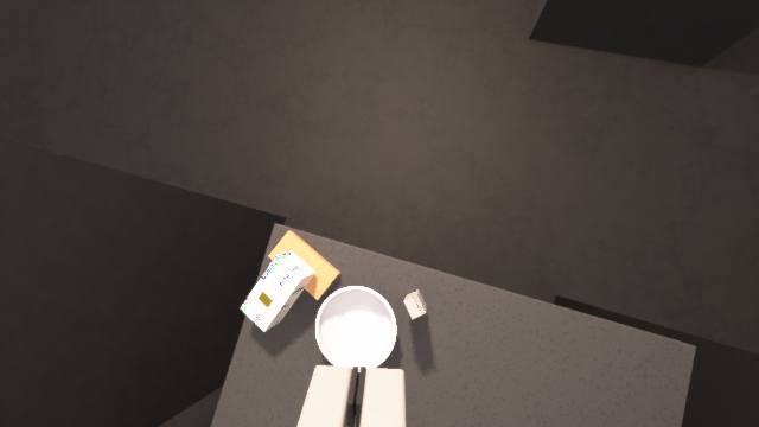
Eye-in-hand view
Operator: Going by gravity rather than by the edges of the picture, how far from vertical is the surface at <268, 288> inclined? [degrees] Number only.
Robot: 78
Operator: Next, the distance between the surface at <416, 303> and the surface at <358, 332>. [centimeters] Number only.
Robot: 10
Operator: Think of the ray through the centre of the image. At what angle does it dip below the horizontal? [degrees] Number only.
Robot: 79
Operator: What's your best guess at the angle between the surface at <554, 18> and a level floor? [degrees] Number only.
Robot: 90
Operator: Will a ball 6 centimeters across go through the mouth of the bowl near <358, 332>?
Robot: Yes
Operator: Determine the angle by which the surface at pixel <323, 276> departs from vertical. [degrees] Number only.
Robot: 90
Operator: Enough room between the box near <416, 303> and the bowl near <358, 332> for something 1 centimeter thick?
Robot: Yes
